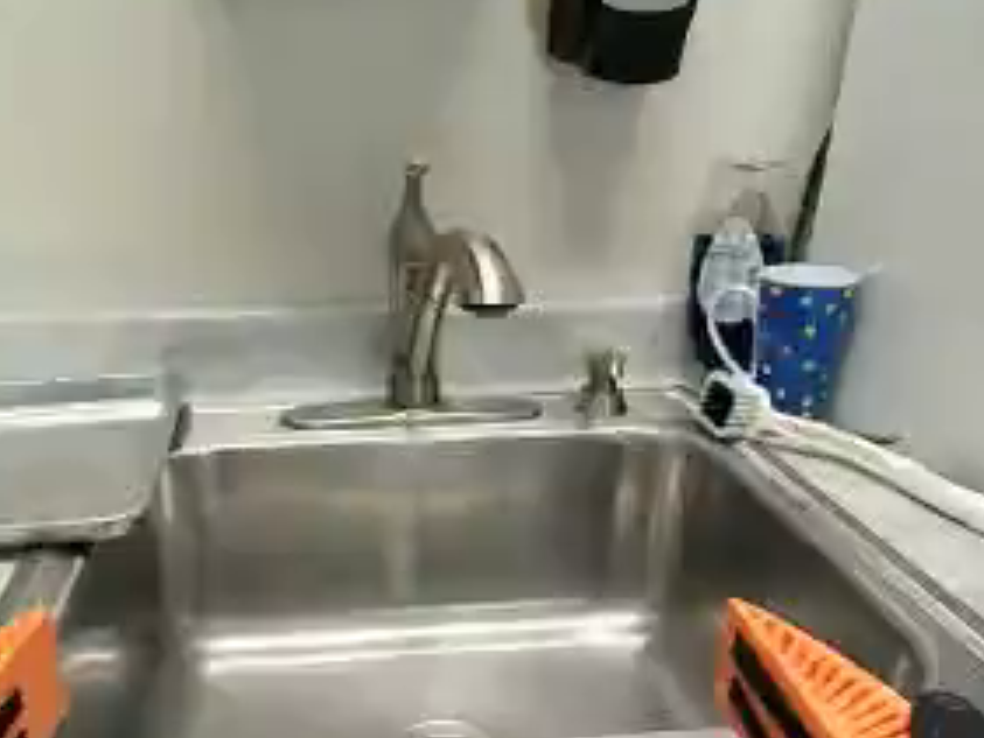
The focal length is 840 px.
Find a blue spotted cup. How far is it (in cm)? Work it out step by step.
Pixel: (807, 313)
Edges: (758, 330), (844, 346)
Size in the image = sqrt((844 - 758)^2 + (346 - 330)^2) = 87 px
Real size: about 7.7 cm
Depth = focal length * real size / size in the image = 840 * 7.7 / 87 = 74.3 cm
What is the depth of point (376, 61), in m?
0.81
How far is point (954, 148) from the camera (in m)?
0.66
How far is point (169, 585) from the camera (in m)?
0.76
